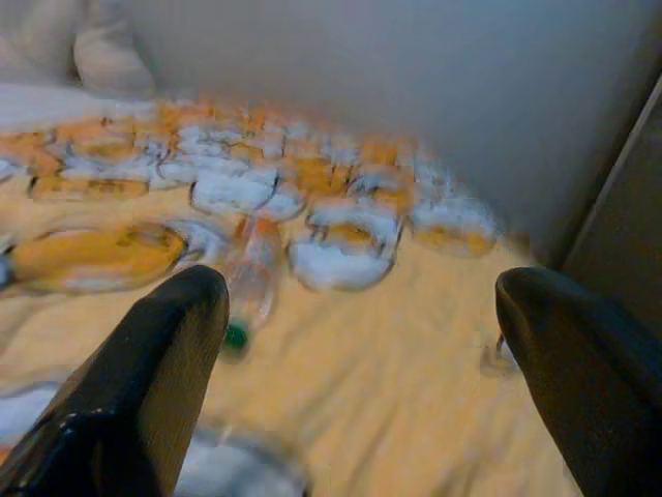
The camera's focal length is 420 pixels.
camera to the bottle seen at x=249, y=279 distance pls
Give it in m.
0.396m
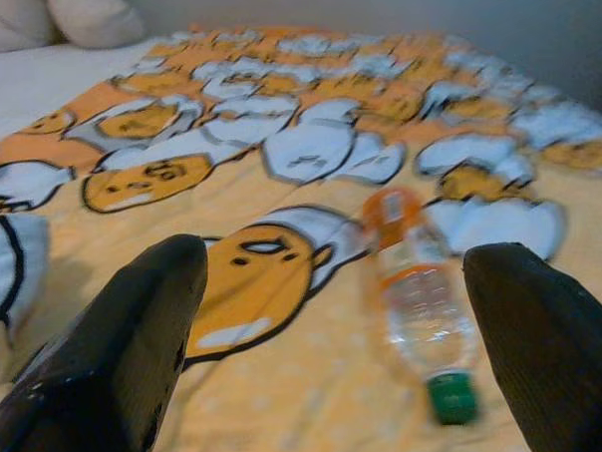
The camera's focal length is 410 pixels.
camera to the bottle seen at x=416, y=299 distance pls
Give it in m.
0.283m
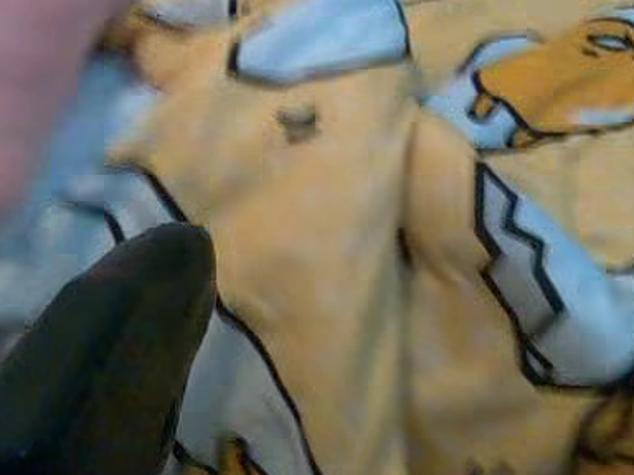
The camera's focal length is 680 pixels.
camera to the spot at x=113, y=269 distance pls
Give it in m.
0.084m
